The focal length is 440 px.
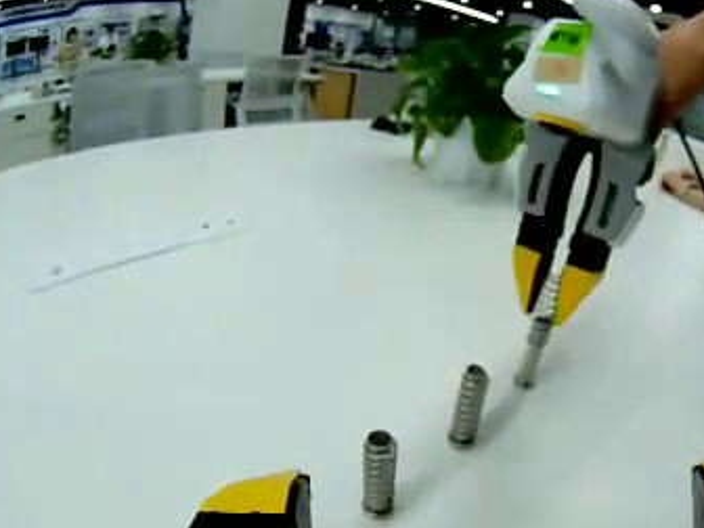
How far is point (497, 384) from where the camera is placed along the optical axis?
1.017 ft

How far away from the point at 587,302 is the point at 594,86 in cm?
31.3

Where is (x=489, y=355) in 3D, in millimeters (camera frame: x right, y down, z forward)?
(109, 75, 342)

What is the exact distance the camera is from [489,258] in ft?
1.67

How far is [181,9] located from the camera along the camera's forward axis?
5.03m

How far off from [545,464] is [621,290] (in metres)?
0.31

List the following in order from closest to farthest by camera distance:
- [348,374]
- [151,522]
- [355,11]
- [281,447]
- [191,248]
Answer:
[151,522]
[281,447]
[348,374]
[191,248]
[355,11]

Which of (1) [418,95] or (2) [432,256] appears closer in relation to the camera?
(2) [432,256]

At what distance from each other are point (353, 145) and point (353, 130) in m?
0.19

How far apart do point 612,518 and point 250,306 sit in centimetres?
32.6

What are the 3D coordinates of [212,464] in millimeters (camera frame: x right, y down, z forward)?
(-91, 115, 239)

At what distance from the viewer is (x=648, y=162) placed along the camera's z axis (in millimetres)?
207

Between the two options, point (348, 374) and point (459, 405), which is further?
point (348, 374)

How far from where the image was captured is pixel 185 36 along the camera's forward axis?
16.691ft

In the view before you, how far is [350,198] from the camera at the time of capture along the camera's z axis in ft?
2.19

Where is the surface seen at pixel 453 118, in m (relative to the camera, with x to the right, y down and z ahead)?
(0.162, -0.248, 0.710)

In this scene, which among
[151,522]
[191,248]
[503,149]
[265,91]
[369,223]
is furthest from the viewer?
[265,91]

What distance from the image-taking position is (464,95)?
684 mm

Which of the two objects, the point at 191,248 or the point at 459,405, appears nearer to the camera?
the point at 459,405

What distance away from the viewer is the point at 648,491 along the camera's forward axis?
0.21 m

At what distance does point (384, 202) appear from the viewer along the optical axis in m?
0.66

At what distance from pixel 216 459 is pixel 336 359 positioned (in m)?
0.13

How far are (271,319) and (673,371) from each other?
14.26 inches
